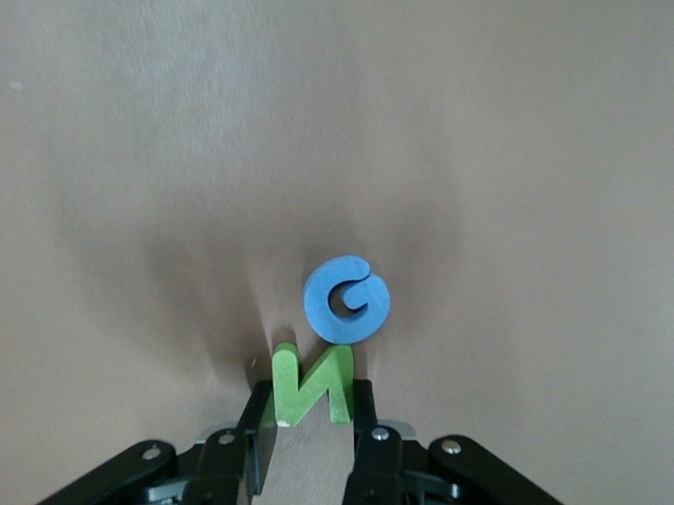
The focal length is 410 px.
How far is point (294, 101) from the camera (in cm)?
14.1
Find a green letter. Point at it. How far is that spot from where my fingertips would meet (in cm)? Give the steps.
Where the fingertips would meet: at (312, 402), depth ≈ 16.4 cm
Green letter: at (331, 376), depth ≈ 14.8 cm
Ahead = object depth - fingertip depth = 14.8 - 16.4 = -1.6 cm
Right of the fingertips ≈ 0.8 cm
Down from the fingertips ≈ -1.6 cm
Straight-line distance = √(ahead² + right² + down²) = √((-1.6)² + 0.8² + (-1.6)²) = 2.4 cm
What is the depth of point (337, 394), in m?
0.15
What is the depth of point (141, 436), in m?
0.15
